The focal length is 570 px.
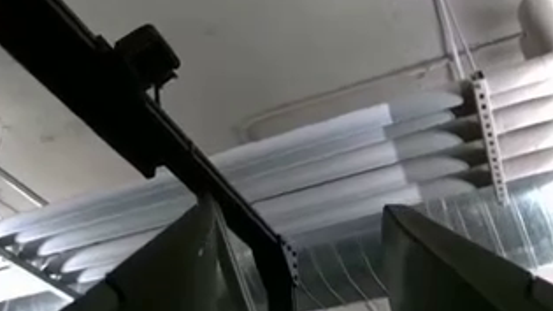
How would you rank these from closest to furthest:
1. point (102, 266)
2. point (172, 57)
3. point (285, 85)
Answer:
1. point (172, 57)
2. point (285, 85)
3. point (102, 266)

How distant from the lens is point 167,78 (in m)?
0.59

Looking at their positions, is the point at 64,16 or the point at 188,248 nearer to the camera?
the point at 188,248

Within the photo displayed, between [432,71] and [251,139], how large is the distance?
34.87 inches

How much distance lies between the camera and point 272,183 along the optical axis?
2.21 meters

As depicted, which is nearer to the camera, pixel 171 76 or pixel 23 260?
pixel 171 76

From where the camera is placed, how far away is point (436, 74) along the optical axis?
250.3 cm

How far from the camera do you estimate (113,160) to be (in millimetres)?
2859

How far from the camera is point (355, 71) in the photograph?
248.6 centimetres

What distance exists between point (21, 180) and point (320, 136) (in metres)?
1.78

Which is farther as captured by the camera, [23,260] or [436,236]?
[23,260]

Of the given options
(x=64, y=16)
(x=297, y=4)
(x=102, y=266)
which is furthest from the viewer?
(x=102, y=266)

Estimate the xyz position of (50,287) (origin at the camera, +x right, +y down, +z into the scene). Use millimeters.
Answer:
(-1104, 639, 2750)

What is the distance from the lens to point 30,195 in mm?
3043

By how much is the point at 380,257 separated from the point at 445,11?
1.23 metres

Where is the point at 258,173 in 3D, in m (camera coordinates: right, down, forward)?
(-0.069, 0.063, 2.149)

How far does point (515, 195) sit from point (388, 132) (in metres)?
0.92

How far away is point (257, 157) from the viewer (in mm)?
2075

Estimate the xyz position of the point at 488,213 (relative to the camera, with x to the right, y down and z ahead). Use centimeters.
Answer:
(94.9, 25.6, 260.7)

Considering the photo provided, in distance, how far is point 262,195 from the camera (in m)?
2.27

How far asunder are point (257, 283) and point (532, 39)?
1.50 meters

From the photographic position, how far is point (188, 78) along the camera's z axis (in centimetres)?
244.3

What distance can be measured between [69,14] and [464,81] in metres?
1.49
